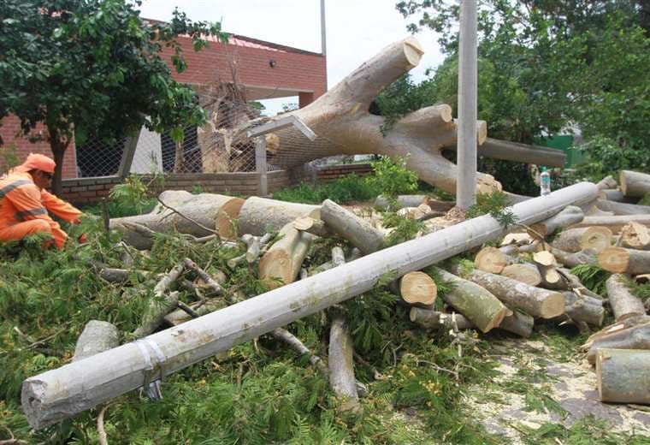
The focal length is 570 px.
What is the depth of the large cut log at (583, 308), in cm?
445.7
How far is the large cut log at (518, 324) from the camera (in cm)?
435.4
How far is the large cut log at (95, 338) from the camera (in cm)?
332.2
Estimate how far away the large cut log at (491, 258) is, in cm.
484.4
